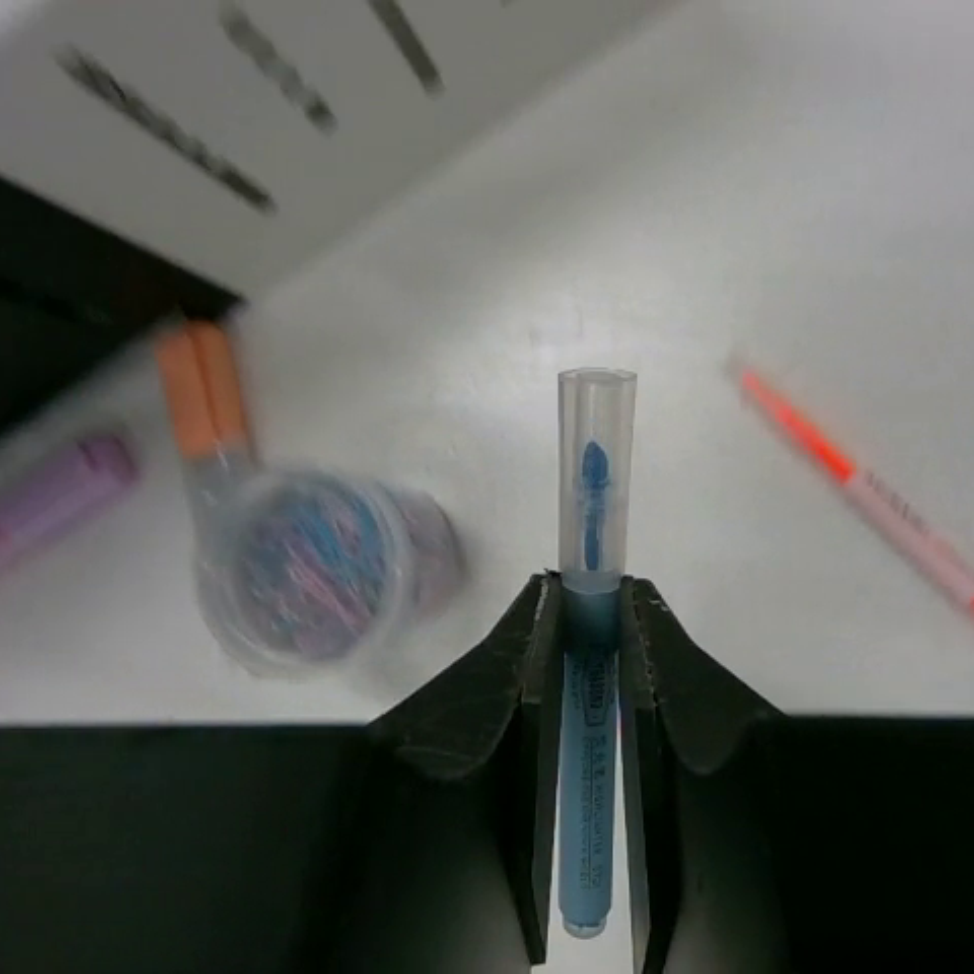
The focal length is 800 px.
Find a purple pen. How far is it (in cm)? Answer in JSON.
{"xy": [90, 475], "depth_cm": 26.7}
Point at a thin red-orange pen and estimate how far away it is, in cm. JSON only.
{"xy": [887, 512], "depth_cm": 23.4}
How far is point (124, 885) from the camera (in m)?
0.03
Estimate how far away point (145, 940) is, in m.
0.03
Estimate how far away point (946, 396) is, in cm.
23.7
